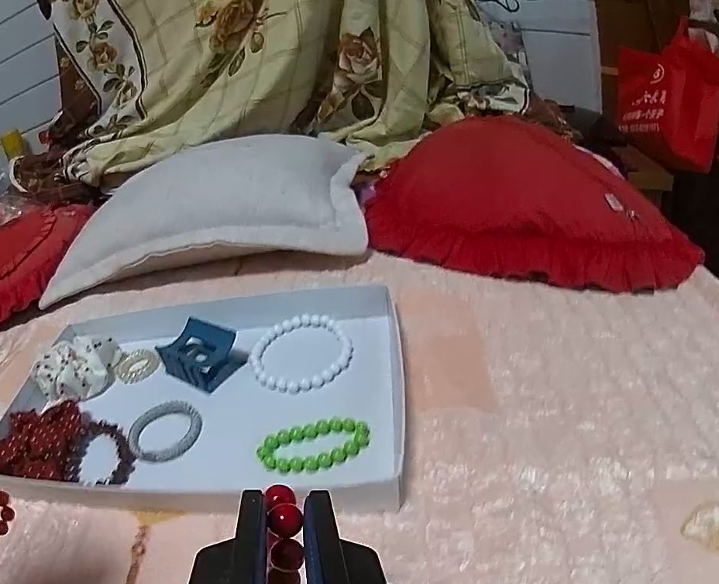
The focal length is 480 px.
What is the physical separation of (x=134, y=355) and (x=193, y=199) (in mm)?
198

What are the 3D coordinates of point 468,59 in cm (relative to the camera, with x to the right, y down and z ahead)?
(25.1, -51.1, 93.8)

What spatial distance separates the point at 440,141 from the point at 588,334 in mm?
335

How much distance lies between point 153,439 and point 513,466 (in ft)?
0.860

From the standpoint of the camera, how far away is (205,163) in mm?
568

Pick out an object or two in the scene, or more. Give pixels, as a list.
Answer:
- red bead bracelet (283, 578)

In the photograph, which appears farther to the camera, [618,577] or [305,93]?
[305,93]

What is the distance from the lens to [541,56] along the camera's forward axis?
1.072 meters

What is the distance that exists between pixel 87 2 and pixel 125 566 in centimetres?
116.2

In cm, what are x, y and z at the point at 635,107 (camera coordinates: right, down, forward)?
(69.1, -48.2, 97.9)

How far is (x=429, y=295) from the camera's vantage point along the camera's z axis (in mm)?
438

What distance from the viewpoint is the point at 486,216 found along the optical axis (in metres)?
0.494

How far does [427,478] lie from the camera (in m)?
0.280

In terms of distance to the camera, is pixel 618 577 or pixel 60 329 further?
pixel 60 329

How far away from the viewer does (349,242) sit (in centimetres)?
48.8

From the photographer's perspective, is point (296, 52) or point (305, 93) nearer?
point (296, 52)

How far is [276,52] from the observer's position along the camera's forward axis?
0.853 metres

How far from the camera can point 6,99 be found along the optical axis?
41.02 inches
